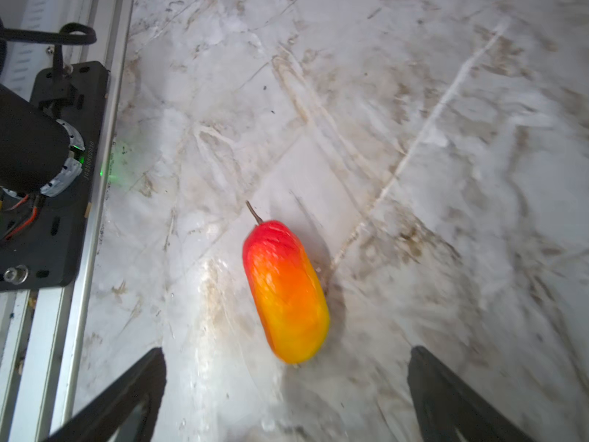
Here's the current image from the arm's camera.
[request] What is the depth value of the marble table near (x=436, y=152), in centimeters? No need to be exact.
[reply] Roughly 19 cm.
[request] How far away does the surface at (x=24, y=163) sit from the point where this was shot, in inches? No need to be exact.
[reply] 7 in, roughly.
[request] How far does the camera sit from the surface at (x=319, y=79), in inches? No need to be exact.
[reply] 9 in or so.
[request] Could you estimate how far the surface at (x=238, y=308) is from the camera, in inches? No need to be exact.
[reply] It's 7 in away.
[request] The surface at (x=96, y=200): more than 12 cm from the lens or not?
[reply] yep
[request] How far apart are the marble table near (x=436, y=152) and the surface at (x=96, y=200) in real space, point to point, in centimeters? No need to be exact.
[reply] I'd say 28 cm.
